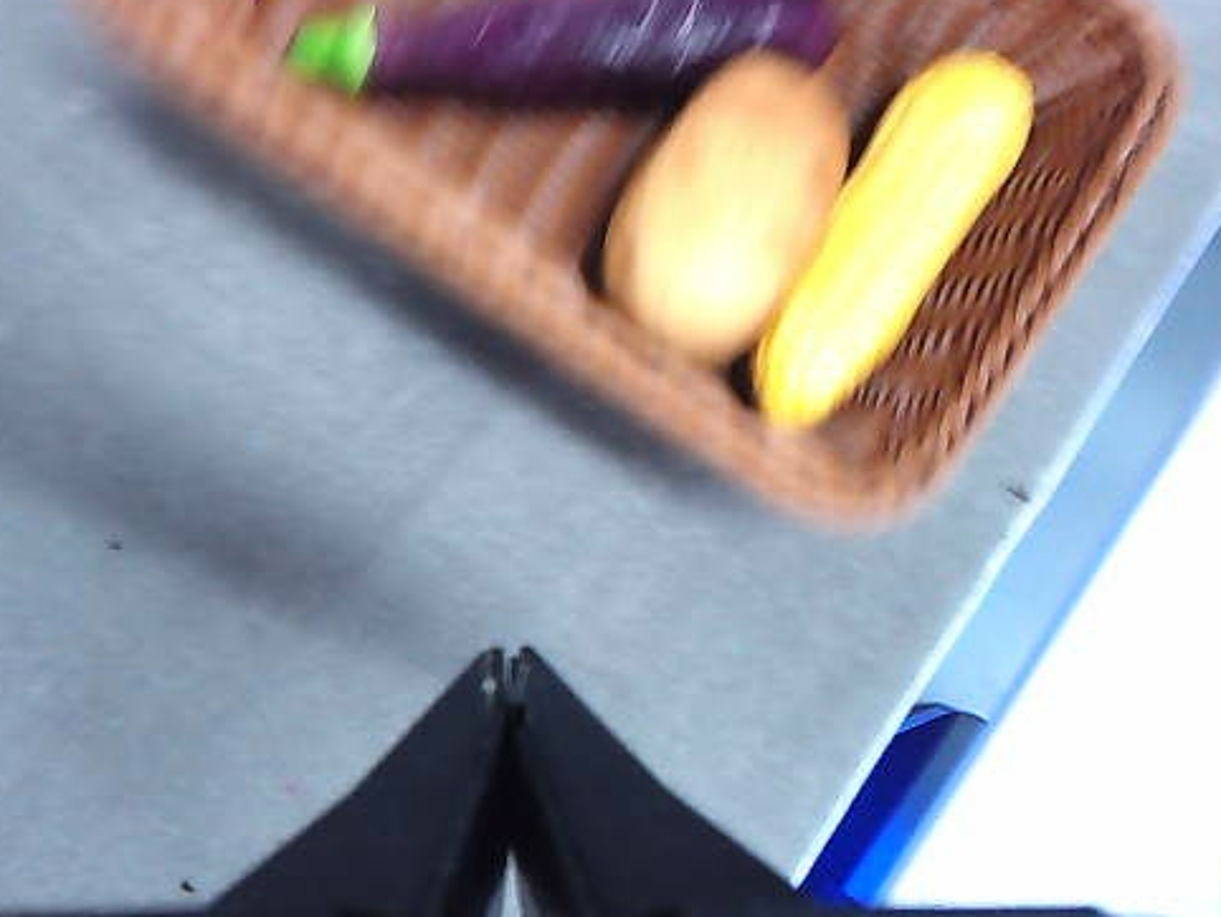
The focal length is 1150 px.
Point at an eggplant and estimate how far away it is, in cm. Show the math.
Position in the image: (637, 44)
Opposite edges: (315, 79), (832, 12)
Size in pixels = √((832 − 315)² + (79 − 12)²) = 521 px
True size ≈ 18.8 cm
Distance = focal length × true size / size in pixels = 1150 × 18.8 / 521 = 41.5 cm
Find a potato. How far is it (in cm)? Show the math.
Position in the image: (718, 224)
Opposite edges: (652, 150), (812, 253)
Size in pixels = √((812 − 652)² + (253 − 150)²) = 190 px
True size ≈ 6.2 cm
Distance = focal length × true size / size in pixels = 1150 × 6.2 / 190 = 37.5 cm
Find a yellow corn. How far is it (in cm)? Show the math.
Position in the image: (948, 145)
Opposite edges: (836, 205), (937, 272)
Size in pixels = √((937 − 836)² + (272 − 205)²) = 121 px
True size ≈ 3.9 cm
Distance = focal length × true size / size in pixels = 1150 × 3.9 / 121 = 37.1 cm
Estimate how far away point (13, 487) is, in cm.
42.8
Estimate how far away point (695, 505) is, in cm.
42.1
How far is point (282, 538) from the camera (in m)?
0.42
